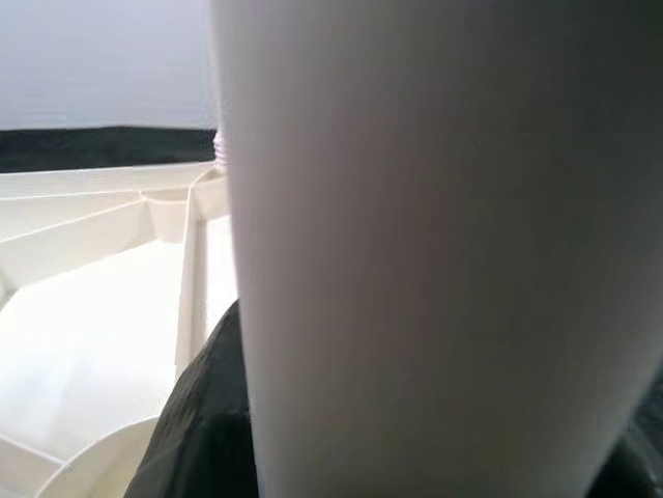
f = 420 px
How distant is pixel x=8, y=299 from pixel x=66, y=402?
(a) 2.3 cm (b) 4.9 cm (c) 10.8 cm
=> (c)
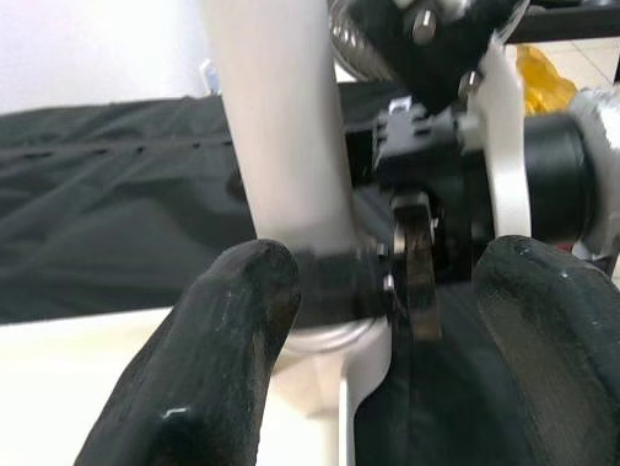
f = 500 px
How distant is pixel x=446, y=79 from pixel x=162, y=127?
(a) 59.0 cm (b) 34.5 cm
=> (b)
